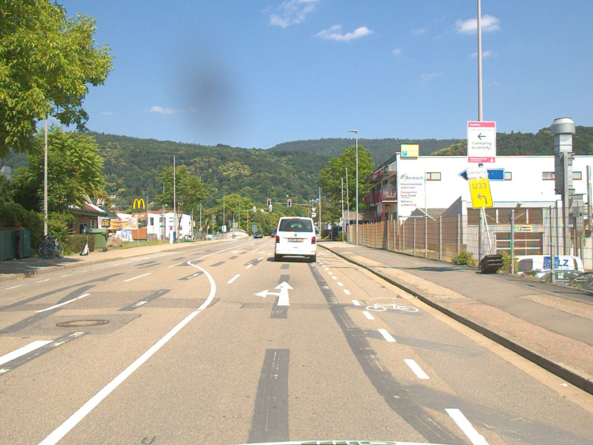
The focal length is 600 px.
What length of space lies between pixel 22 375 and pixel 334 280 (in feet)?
43.2

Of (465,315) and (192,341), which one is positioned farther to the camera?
(465,315)

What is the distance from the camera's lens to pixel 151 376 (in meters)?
6.43

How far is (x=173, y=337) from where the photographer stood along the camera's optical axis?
8674 millimetres

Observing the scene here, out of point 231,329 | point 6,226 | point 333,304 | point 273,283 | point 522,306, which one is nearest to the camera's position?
point 231,329

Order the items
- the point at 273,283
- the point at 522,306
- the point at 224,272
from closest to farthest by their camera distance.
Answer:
the point at 522,306, the point at 273,283, the point at 224,272

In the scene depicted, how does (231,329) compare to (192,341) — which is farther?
(231,329)

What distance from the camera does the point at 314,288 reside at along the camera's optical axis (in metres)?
16.3

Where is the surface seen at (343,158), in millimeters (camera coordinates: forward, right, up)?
(74296, 5819, 7598)

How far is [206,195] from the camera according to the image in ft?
240

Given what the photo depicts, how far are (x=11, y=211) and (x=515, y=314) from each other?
29562 mm

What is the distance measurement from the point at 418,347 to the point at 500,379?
1.82 meters

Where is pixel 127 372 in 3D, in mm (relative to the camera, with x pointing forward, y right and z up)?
(6479, -1809, -1524)

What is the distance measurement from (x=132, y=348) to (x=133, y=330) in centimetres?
143

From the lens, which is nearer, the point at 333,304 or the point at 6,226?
the point at 333,304

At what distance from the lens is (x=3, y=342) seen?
862 centimetres

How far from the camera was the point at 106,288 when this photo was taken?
653 inches

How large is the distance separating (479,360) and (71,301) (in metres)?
9.71

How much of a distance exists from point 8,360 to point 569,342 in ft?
24.8

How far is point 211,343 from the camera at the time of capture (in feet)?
27.1

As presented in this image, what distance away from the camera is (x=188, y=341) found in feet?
27.5

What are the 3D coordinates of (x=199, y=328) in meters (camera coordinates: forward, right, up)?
(9.54, -1.54, -1.60)

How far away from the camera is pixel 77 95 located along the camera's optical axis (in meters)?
20.8
